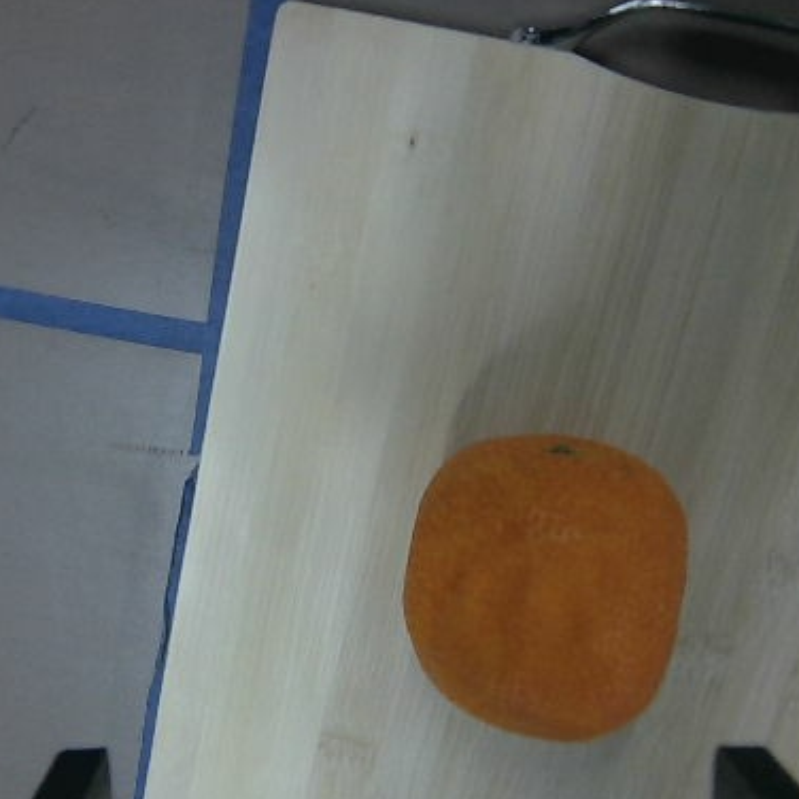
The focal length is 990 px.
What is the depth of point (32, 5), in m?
0.28
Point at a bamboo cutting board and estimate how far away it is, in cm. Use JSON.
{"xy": [502, 236], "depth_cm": 27.6}
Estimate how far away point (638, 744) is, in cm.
31.0
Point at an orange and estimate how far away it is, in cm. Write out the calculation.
Location: (549, 542)
Edge pixels: (409, 563), (678, 606)
Span in the image = sqrt((678 - 409)^2 + (606 - 563)^2) = 272 px
True span ≈ 6.5 cm
Distance = focal length * true span / span in the image = 990 * 6.5 / 272 = 23.7 cm
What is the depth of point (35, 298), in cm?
30.6
